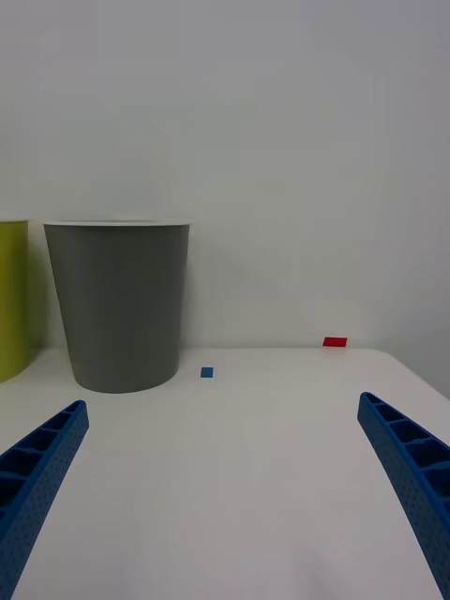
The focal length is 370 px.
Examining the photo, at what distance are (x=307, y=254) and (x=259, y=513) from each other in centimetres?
44.8

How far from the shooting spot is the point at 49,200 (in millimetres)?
601

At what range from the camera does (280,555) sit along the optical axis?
27.1 centimetres

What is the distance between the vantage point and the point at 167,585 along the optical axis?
0.247 m

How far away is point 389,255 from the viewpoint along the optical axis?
2.163 ft

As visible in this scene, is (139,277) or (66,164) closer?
(139,277)

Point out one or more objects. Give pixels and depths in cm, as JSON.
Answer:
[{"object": "gray bin", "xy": [117, 305], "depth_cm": 46.7}]

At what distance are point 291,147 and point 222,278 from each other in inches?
9.70

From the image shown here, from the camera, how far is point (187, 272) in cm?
65.0

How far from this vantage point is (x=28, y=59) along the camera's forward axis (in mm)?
541

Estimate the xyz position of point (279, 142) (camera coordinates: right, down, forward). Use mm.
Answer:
(91, -258, 595)

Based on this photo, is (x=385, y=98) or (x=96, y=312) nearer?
(x=96, y=312)

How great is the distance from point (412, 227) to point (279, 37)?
37.9 centimetres

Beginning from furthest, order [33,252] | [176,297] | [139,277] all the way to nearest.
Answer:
[33,252]
[176,297]
[139,277]

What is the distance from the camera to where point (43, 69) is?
1.790 feet

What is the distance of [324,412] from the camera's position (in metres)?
0.473

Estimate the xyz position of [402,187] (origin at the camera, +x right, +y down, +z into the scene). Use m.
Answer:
(0.307, -0.196, 0.626)

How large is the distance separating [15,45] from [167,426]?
1.916 ft
